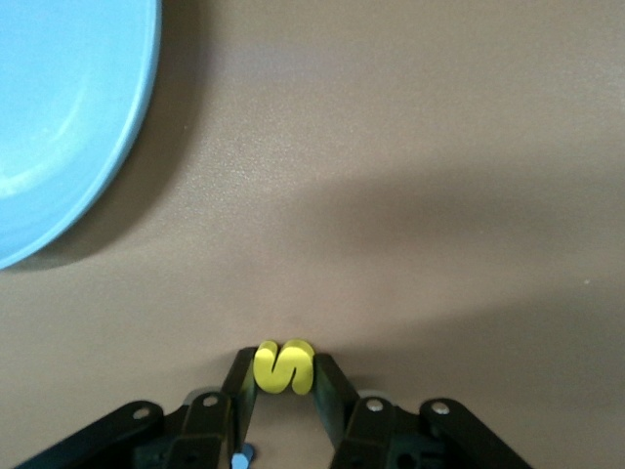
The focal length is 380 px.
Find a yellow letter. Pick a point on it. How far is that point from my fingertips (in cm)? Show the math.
Where the fingertips would meet: at (290, 373), depth ≈ 16.4 cm
Yellow letter: at (274, 373), depth ≈ 14.5 cm
Ahead = object depth - fingertip depth = 14.5 - 16.4 = -1.9 cm
Right of the fingertips ≈ -0.5 cm
Down from the fingertips ≈ -0.7 cm
Total distance = sqrt(ahead^2 + right^2 + down^2) = sqrt((-1.9)^2 + (-0.5)^2 + (-0.7)^2) = 2.1 cm
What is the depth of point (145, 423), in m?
0.105
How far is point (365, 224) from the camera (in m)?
0.145
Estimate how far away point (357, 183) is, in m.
0.144
